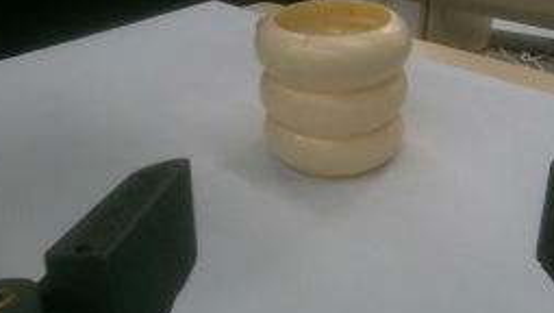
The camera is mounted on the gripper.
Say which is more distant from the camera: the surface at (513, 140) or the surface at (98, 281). surface at (513, 140)
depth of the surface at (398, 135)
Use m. 0.326
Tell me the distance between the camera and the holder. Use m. 0.284
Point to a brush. Not found
